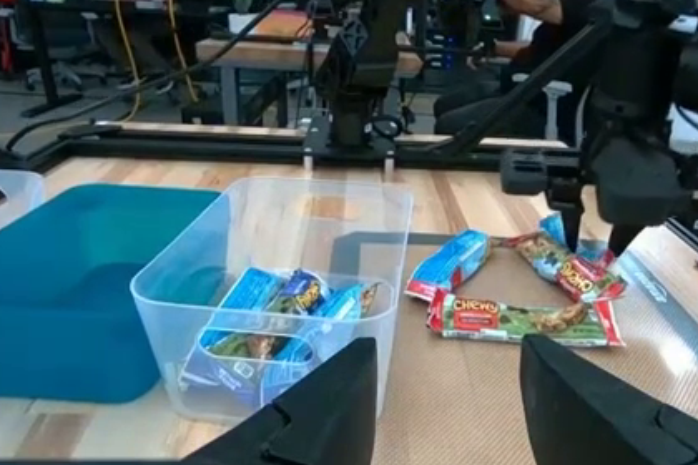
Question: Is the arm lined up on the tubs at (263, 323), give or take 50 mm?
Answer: No.

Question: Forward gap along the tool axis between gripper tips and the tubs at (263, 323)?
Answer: 140 mm.

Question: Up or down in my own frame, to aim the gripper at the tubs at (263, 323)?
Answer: Down.

